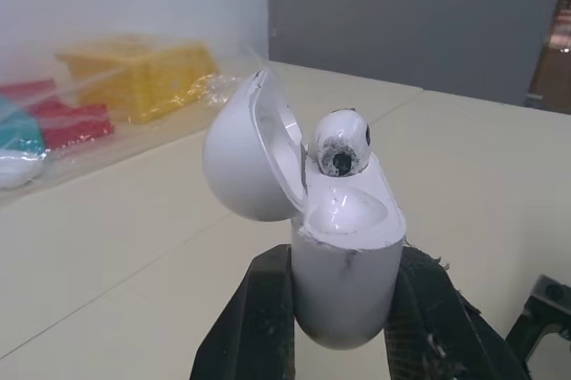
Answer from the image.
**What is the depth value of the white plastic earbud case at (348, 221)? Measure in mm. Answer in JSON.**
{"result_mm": 69}

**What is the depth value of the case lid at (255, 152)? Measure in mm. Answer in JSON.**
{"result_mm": 65}

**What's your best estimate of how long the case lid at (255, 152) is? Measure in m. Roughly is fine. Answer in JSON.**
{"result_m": 0.03}

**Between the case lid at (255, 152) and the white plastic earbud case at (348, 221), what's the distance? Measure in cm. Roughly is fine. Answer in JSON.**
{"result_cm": 2}

